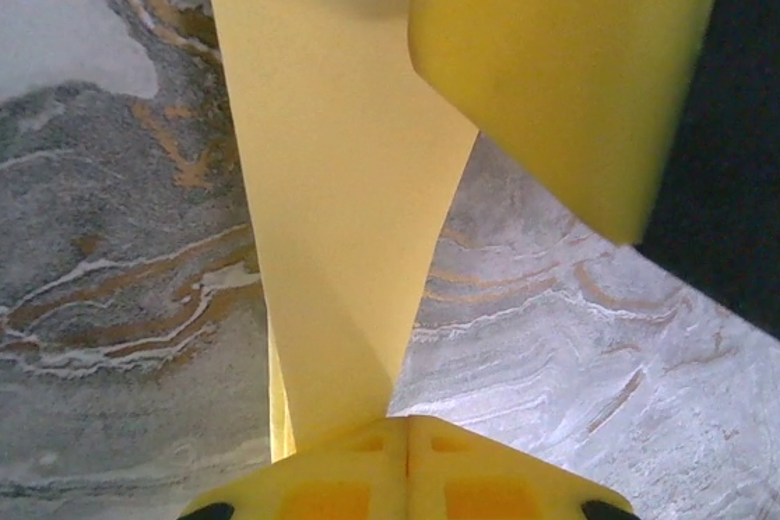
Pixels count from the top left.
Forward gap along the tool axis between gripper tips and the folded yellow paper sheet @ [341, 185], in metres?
0.009
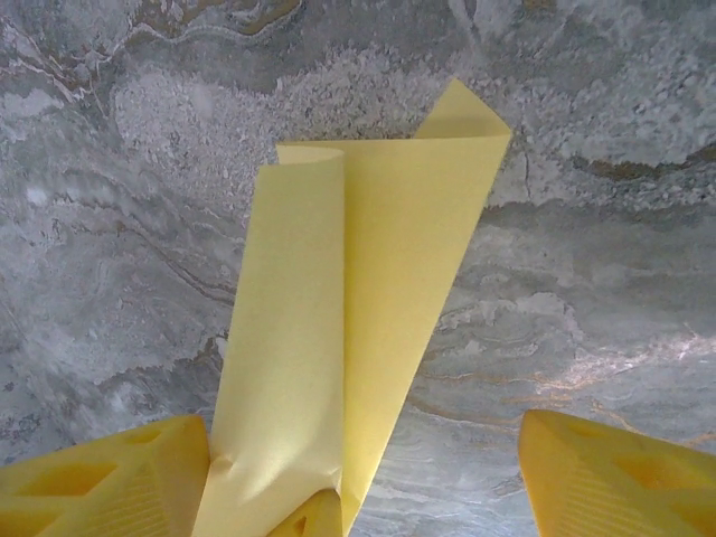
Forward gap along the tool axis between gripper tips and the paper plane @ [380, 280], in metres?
0.046
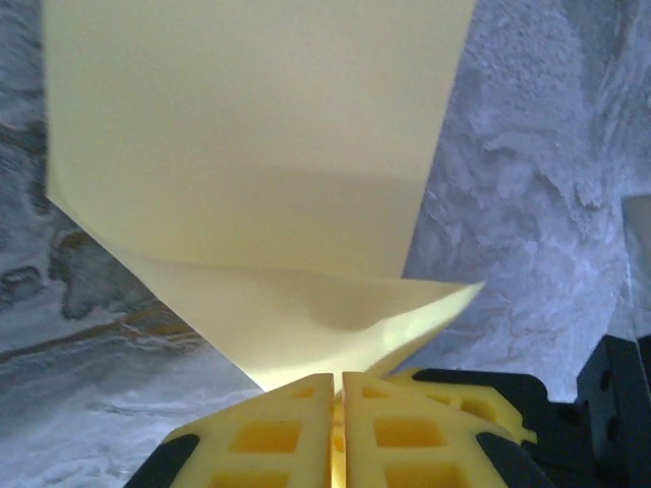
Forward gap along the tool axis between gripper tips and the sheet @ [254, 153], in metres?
0.023
